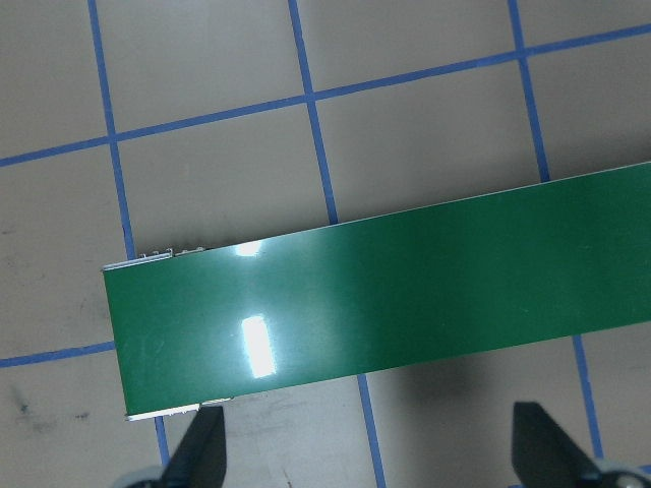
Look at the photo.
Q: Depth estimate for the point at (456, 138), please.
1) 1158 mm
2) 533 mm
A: 2
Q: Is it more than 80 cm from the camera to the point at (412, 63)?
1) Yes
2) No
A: 2
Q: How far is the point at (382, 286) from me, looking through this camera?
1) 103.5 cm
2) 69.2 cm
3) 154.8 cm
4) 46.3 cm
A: 4
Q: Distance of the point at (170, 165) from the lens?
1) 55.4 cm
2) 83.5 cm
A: 1
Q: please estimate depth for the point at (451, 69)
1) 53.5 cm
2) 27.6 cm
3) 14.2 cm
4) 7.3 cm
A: 1
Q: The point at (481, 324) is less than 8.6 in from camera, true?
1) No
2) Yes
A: 1
